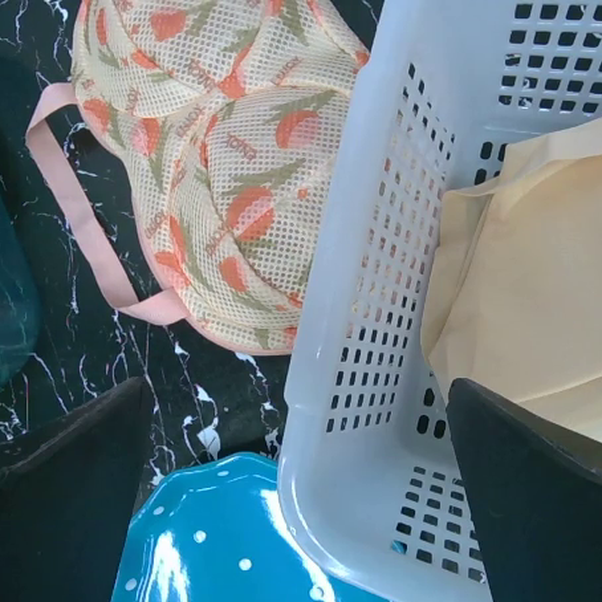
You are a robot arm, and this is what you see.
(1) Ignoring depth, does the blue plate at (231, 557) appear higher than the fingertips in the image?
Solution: No.
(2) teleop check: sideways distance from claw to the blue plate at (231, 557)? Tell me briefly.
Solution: It comes to 42 mm left.
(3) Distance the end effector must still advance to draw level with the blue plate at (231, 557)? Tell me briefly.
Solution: Around 13 mm to go.
